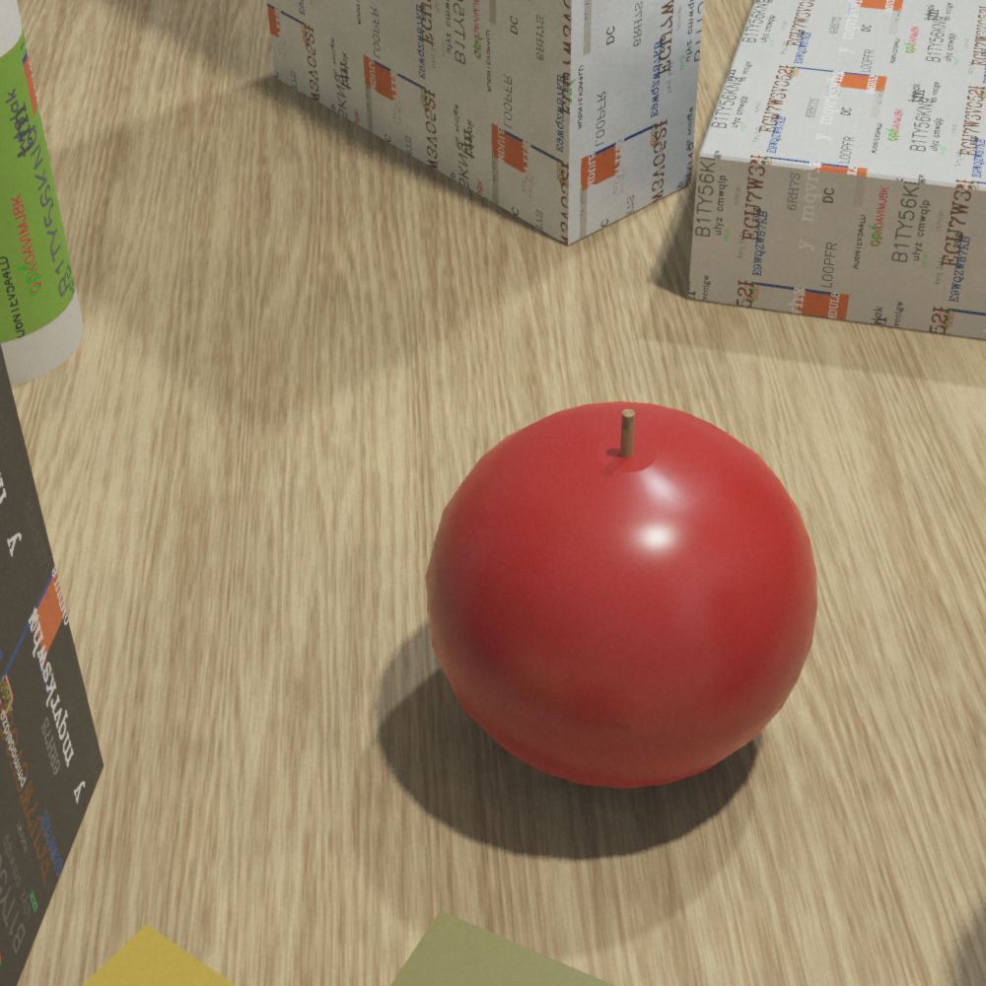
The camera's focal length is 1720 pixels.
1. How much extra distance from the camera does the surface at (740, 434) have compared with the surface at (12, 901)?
~13.5 cm.
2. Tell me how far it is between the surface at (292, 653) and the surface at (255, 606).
~1.9 cm.
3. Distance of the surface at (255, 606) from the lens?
~41.8 cm.
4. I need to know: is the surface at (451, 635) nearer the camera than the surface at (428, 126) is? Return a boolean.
True
